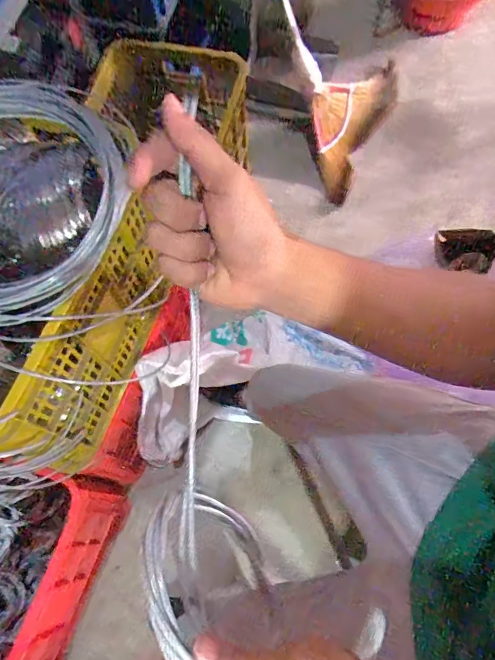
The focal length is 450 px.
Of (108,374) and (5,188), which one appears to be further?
(108,374)

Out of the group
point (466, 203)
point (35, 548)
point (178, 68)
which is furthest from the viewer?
point (466, 203)

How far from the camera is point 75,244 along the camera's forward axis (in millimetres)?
672

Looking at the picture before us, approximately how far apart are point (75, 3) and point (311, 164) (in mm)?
768

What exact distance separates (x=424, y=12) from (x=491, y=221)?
0.685m

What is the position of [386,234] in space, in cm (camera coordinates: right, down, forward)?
(45.1, -29.5, 152.9)

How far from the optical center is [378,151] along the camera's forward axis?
1448 mm

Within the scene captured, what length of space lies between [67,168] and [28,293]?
0.187 metres

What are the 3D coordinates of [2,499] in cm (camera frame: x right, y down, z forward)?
(-58.1, 40.4, 99.7)

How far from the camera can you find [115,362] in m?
0.879

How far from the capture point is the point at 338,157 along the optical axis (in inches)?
61.18

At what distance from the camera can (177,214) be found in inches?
12.07

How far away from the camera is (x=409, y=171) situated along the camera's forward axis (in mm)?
1396

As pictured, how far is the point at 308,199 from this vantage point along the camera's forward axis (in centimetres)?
151.2

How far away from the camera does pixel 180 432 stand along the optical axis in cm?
110.2

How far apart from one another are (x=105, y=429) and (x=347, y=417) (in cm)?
52.6

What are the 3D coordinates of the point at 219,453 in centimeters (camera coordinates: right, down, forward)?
(-7.1, 31.5, 108.0)

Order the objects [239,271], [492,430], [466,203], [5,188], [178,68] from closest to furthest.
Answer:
[239,271] < [492,430] < [5,188] < [178,68] < [466,203]

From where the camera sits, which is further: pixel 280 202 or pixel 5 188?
pixel 280 202

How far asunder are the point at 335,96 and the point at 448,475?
53.53 inches

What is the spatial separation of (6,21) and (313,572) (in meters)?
1.350

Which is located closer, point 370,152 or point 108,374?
point 108,374

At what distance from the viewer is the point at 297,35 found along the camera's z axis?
137.2 cm
